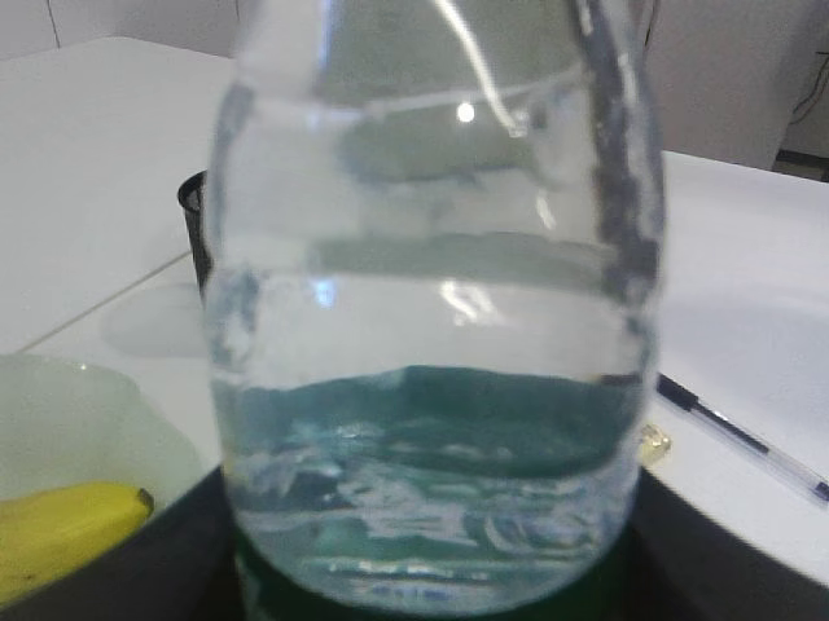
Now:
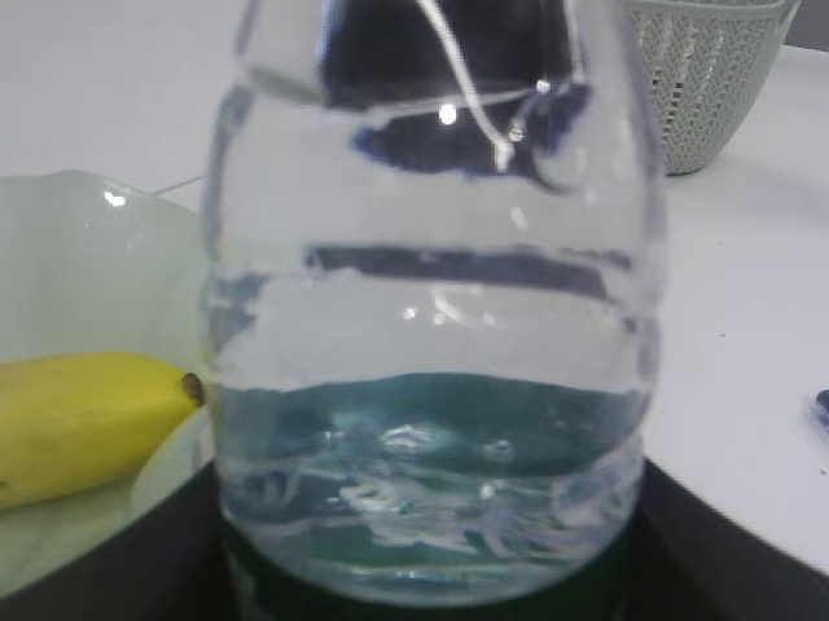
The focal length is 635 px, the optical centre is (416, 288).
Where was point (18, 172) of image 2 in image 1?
out of view
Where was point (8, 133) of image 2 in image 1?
out of view
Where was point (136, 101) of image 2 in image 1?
[26, 227]
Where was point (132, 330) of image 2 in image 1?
[86, 456]
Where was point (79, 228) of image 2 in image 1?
[37, 389]
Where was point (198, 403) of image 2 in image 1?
[149, 506]
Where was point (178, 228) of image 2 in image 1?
[112, 383]
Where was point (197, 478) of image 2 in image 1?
on the gripper
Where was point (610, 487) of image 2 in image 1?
on the gripper
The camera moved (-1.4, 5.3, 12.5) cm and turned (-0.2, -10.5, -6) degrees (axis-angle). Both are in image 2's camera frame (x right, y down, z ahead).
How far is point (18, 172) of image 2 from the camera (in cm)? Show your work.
In image 1: out of view, so can't triangulate
Depth ~ 36.1 cm
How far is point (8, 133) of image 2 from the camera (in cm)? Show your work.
In image 1: out of view, so can't triangulate
Depth ~ 40.7 cm
